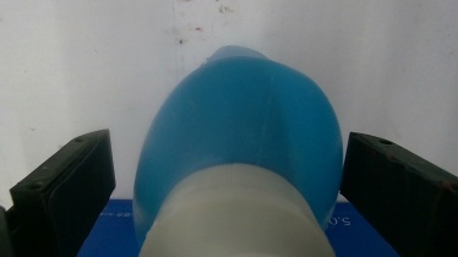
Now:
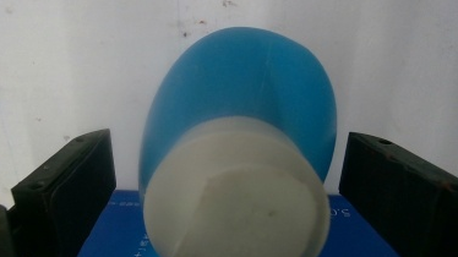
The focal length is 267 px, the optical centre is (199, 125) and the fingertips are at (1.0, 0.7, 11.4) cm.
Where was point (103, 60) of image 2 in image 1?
[97, 68]
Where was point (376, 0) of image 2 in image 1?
[376, 5]
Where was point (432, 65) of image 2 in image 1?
[433, 71]
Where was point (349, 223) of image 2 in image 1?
[350, 231]
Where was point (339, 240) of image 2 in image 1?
[341, 249]
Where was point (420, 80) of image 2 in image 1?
[421, 85]
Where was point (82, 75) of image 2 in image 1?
[76, 83]
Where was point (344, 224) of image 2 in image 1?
[346, 233]
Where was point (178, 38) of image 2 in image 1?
[173, 45]
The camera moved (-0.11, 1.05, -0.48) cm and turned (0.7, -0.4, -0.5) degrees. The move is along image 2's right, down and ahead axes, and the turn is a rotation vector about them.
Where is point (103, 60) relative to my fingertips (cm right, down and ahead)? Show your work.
Match in image 1: (97, 68)
Lens distortion: small
With the camera's turn undone = (97, 68) rotated by (-0.7, 0.4, 0.5) degrees = (100, 71)
Parallax in y = 71 - 60 = 11 px
Pixels from centre = 71 - 125 = -54 px
Depth = (focal length * move down - pixels from centre * move ahead) / parallax = (267 * 1.05 - (-54) * (-0.48)) / 11 = (280.35 - 25.92) / 11 = 254.43 / 11 = 23.1 cm
Right of the camera = (x - centre x) * depth / focal length = (103 - 199) * 23.1 / 267 = -8.3 cm
Down from the camera = (y - centre y) * depth / focal length = (60 - 125) * 23.1 / 267 = -5.6 cm
From the fingertips = (right, down, depth) - fingertips = (-8.3, -5.6, 23.1) - (1.0, 0.7, 11.4) = (-9.3, -6.3, 11.7) cm
Would the fingertips close on that exact spot? no
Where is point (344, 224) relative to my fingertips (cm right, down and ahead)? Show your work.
Match in image 1: (346, 233)
Lens distortion: small
With the camera's turn undone = (346, 233) rotated by (-0.7, 0.4, 0.5) degrees = (348, 239)
Parallax in y = 239 - 224 = 15 px
Pixels from centre = 239 - 125 = 114 px
Depth = (focal length * move down - pixels from centre * move ahead) / parallax = (267 * 1.05 - 114 * (-0.48)) / 15 = (280.35 - (-54.72)) / 15 = 335.07 / 15 = 22.3 cm
Right of the camera ≈ 12.2 cm
Down from the camera ≈ 8.4 cm
From the fingertips = (right, down, depth) - fingertips = (12.2, 8.4, 22.3) - (1.0, 0.7, 11.4) = (11.2, 7.7, 10.9) cm
Would the fingertips close on that exact spot? no
